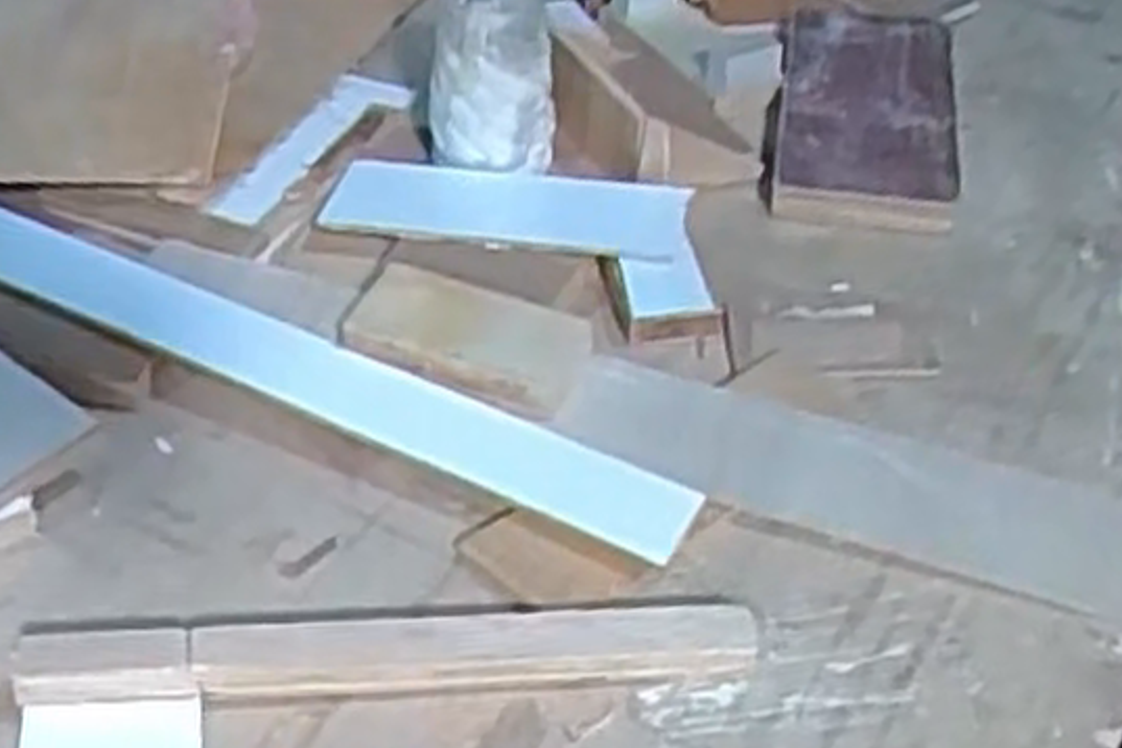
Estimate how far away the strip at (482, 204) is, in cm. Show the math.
Edges: (331, 193), (684, 226)
Real size ≈ 17.8 cm
Size in the image = sqrt((684 - 331)^2 + (226 - 193)^2) = 355 px
Focal length ≈ 1620 px
Distance from the camera = focal length * real size / size in the image = 1620 * 17.8 / 355 = 81.2 cm
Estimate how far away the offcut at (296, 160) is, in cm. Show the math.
Edges: (211, 216), (387, 82)
Real size ≈ 12.1 cm
Size in the image = sqrt((387 - 211)^2 + (216 - 82)^2) = 221 px
Distance from the camera = focal length * real size / size in the image = 1620 * 12.1 / 221 = 88.7 cm
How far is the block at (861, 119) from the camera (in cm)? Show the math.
Edges: (859, 12), (859, 225)
Real size ≈ 11.6 cm
Size in the image = 225 - 12 = 213 px
Distance from the camera = focal length * real size / size in the image = 1620 * 11.6 / 213 = 88.2 cm
